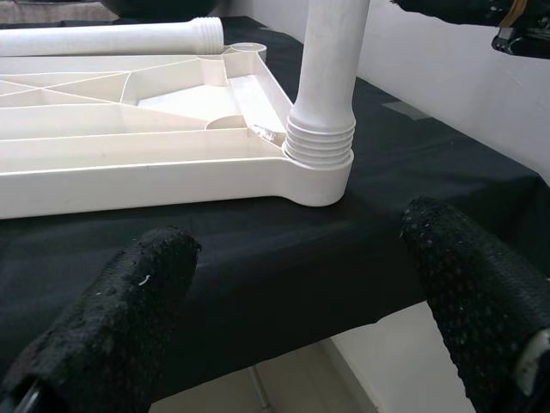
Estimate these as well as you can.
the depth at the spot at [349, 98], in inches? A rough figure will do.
9
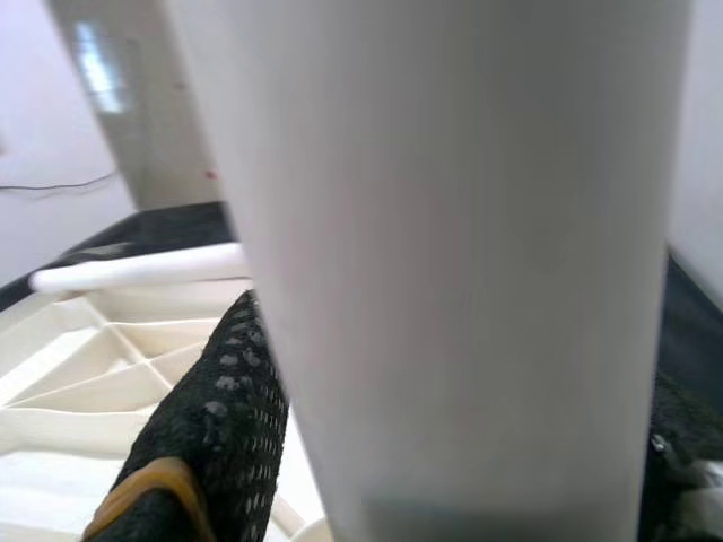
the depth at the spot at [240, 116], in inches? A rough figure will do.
2
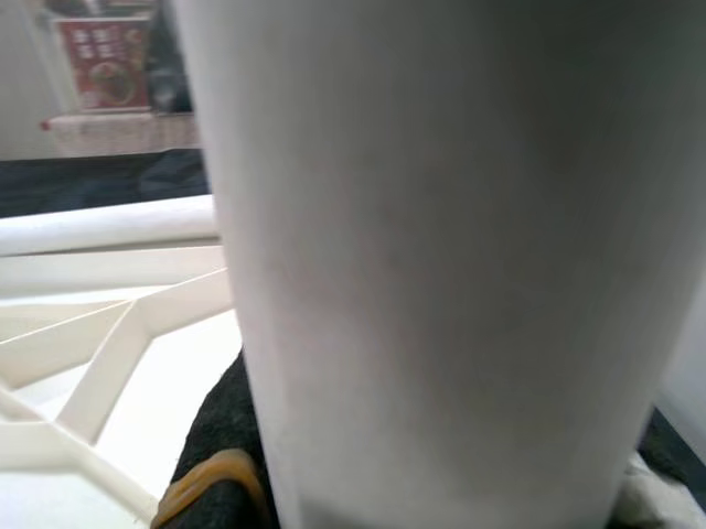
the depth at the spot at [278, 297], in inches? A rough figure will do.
2
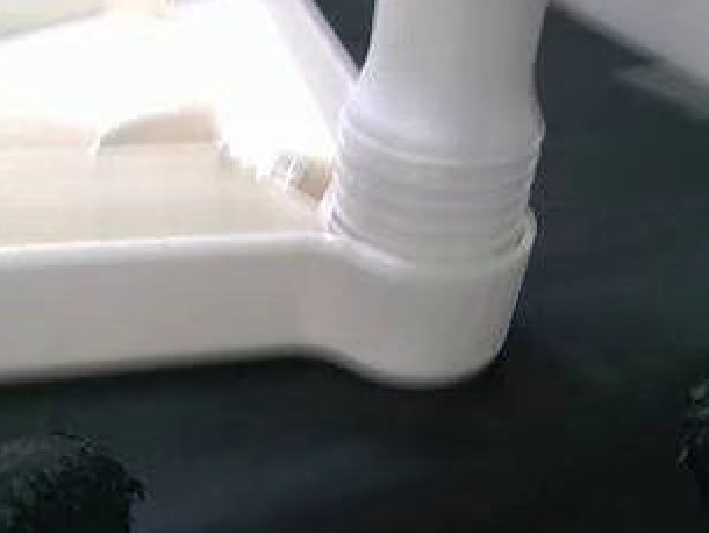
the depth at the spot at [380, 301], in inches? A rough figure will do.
9
